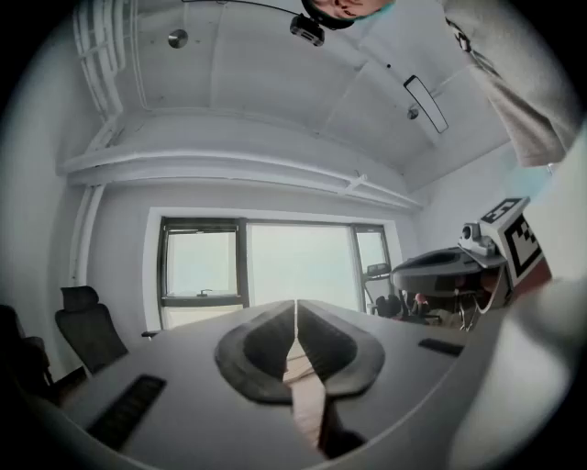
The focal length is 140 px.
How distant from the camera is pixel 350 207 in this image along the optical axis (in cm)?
192.3

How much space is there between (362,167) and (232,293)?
2160 mm

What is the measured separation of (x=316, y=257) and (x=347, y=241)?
64.5cm

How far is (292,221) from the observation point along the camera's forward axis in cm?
181.5

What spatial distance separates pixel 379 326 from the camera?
0.200 feet

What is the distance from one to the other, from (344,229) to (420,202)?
187.7cm

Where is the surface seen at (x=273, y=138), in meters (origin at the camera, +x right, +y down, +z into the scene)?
(-0.202, -0.950, 1.195)

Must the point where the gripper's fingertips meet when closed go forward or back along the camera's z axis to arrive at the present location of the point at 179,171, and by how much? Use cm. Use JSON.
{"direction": "forward", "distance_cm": 80.2}

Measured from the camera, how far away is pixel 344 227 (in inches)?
86.20

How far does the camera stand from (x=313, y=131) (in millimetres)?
1515

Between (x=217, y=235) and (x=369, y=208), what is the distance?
7.360ft

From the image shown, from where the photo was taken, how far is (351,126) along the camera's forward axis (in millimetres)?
1495

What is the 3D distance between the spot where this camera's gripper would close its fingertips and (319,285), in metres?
1.791

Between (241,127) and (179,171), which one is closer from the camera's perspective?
(179,171)

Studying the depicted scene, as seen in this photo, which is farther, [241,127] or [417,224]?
[417,224]

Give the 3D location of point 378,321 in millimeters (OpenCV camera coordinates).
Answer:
(49, 51, 65)

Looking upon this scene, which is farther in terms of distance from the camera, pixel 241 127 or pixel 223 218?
pixel 223 218

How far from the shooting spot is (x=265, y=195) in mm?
1454

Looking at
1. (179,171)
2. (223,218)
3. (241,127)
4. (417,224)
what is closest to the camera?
(179,171)

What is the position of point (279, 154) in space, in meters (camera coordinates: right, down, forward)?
(-0.133, -0.709, 1.125)

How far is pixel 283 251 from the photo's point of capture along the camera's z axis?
170.4cm

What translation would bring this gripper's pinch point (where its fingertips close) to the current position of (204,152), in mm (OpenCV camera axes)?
(-706, -685, 756)

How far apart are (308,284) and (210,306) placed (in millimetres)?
1157

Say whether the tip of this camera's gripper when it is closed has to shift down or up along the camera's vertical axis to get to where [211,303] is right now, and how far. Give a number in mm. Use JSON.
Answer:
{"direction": "down", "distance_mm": 650}

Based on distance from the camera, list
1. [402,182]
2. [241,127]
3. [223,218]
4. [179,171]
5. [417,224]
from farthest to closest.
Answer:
[417,224] > [402,182] > [223,218] > [241,127] > [179,171]

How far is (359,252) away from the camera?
2.172 m

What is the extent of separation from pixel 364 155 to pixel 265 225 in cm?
174.1
